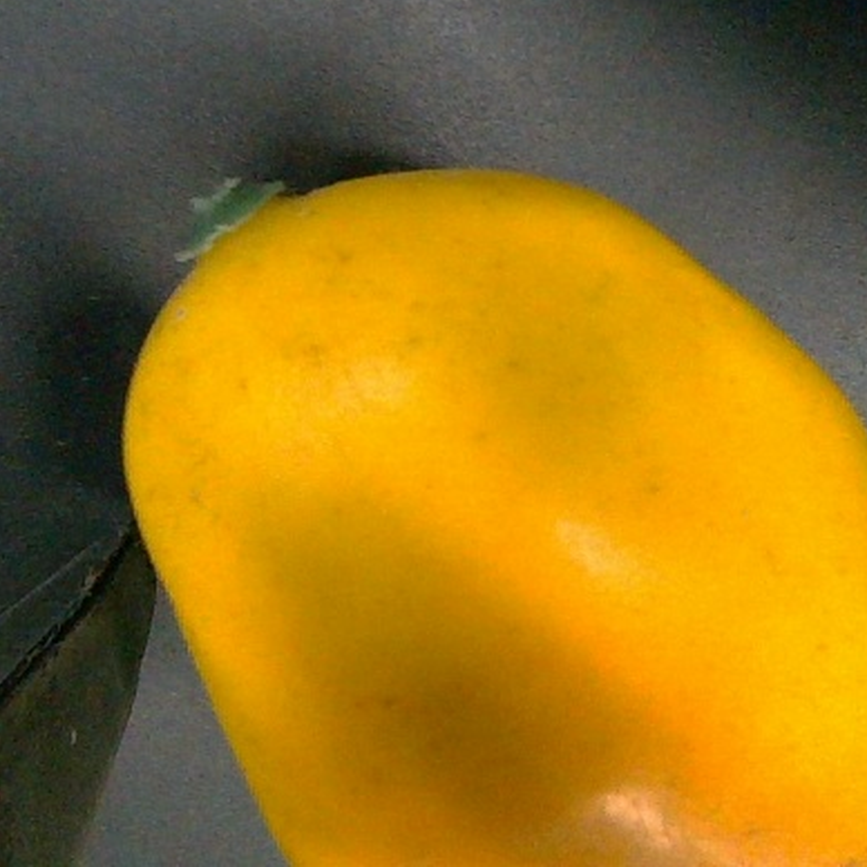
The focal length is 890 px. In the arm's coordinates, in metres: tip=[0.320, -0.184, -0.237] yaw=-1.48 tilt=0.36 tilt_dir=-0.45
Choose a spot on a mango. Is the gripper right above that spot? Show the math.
Mango: pixel (537, 532)
Where the gripper would land: (498, 541)
Error right in the picture ≈ -0.006 m, ignoring height (the point only appears right of the landing spot because of the viewpoint)
Error up in the picture ≈ 0.015 m
Picture right, in the arm's axes = (cos(yaw), sin(yaw)) = (cos(-1.48), sin(-1.48)) = (0.091, -0.996)
Picture up, in the arm's axes = (-sin(yaw), cos(yaw)) = (0.996, 0.091)
Move = error right * picture right + error up * picture up = -0.006 * (0.091, -0.996) + 0.015 * (0.996, 0.091) = (0.014, 0.007) m
New position = tip + move = (0.320, -0.184) + (0.014, 0.007) = (0.334, -0.177) m
Length of the move = sqrt(0.014^2 + 0.007^2) = 0.016 m
Lined up (within 0.02 m)? 0.016 < 0.02, so yes
